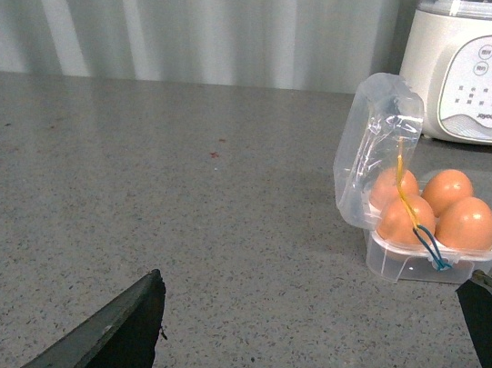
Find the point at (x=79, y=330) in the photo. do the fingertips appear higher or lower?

higher

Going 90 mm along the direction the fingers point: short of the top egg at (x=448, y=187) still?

yes

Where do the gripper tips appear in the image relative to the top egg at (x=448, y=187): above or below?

below

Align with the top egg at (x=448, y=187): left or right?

right

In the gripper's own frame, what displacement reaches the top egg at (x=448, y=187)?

right by 129 mm, down by 63 mm and forward by 184 mm

